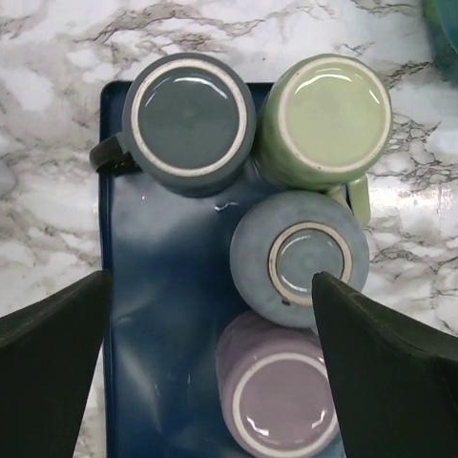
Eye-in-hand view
Question: i need the depth for the dark grey mug located at (x=189, y=114)
Answer: 22.8 centimetres

Question: The dark grey mug located at (x=189, y=114) — how wide is it in reality?
Answer: 8.2 centimetres

Question: For this image, determine the depth of the blue tray.
Answer: 31.7 centimetres

Question: Quick check: how far is the blue tray located at (x=165, y=240) from the dark grey mug located at (x=189, y=114)?
Answer: 12.3 centimetres

